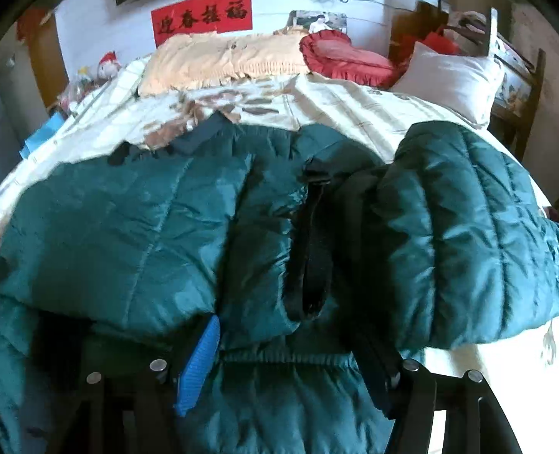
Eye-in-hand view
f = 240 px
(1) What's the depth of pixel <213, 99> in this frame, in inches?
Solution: Depth: 16.5 inches.
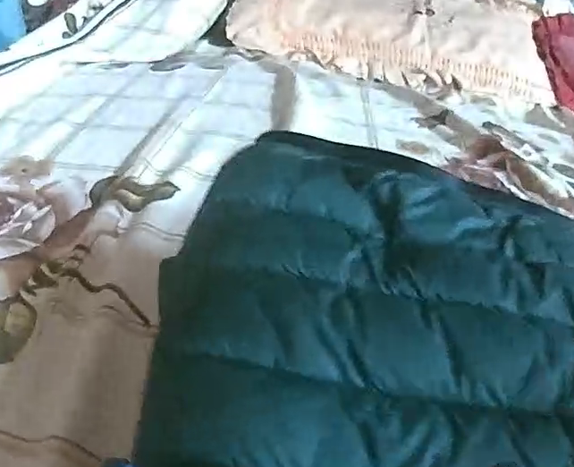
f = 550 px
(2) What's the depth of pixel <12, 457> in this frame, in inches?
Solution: Depth: 8.8 inches.
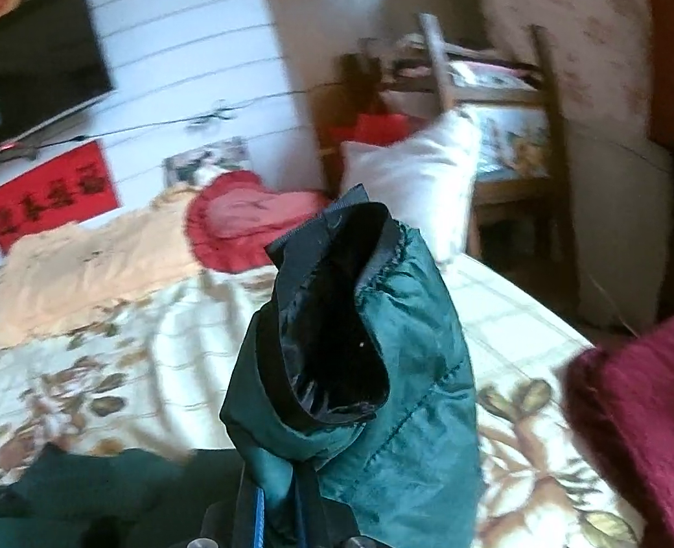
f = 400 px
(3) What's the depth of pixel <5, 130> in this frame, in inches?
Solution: Depth: 31.1 inches.
